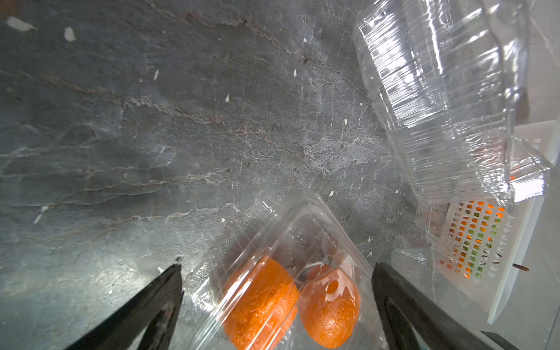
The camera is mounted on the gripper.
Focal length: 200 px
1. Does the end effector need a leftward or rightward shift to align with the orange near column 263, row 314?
Left.
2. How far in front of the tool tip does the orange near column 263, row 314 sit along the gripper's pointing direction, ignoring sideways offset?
Approximately 13 millimeters.
